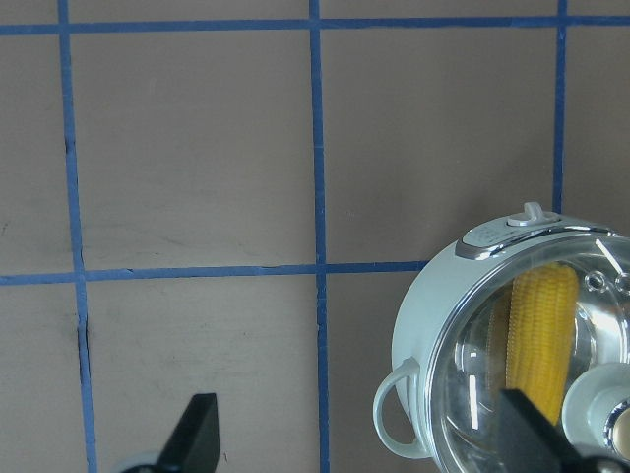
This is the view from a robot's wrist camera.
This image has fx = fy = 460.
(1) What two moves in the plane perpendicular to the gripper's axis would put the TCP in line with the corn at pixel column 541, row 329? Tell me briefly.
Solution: Shift 17.2 cm right and 4.0 cm down.
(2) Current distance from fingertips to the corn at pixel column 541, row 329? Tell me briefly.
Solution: I'd put it at 27.5 cm.
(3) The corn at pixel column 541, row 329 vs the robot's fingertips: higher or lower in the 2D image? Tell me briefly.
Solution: In the 2D image, the corn at pixel column 541, row 329 appears higher than the robot's fingertips.
